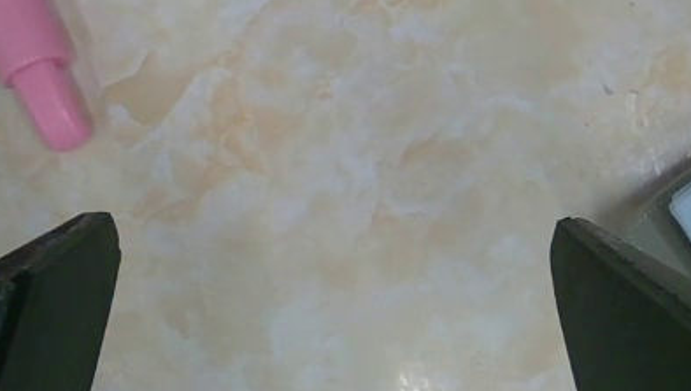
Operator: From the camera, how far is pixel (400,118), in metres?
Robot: Maybe 0.334 metres.
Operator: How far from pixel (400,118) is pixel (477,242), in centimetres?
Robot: About 6.3 centimetres, straight-line.
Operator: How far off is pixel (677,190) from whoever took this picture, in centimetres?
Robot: Approximately 30.6 centimetres.
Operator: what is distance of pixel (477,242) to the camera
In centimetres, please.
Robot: I'd estimate 33.1 centimetres.
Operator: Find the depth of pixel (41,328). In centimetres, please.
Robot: 11.2 centimetres or so.
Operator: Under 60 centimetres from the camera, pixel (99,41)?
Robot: yes
